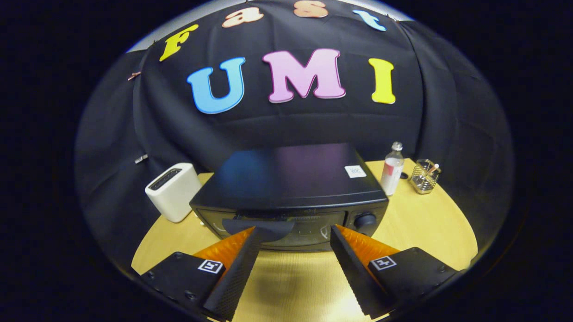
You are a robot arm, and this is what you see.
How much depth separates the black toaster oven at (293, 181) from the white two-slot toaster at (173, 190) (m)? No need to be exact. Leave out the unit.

0.13

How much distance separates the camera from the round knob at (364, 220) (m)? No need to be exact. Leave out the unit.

0.19

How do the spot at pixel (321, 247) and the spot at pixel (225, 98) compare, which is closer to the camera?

spot at pixel (321, 247)

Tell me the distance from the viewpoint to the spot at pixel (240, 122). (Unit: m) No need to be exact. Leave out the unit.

0.70

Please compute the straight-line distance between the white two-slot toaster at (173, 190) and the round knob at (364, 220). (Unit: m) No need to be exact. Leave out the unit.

0.52

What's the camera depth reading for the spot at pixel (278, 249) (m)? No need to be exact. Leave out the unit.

0.28

